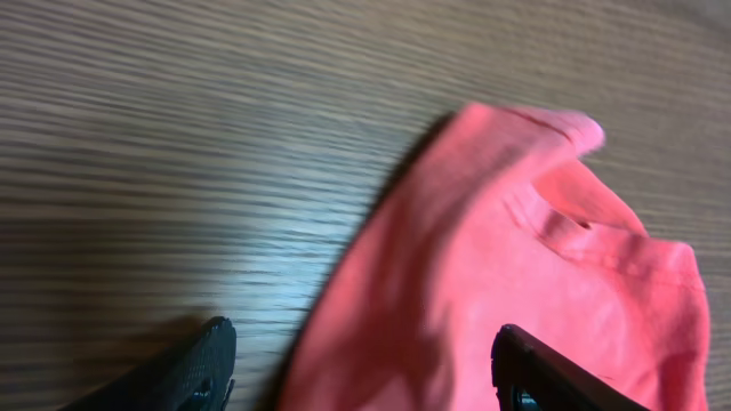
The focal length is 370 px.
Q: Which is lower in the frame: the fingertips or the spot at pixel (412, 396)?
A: the spot at pixel (412, 396)
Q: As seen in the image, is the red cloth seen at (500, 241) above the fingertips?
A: yes
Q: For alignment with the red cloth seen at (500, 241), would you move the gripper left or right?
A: right
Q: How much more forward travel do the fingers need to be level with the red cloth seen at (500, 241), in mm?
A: 45
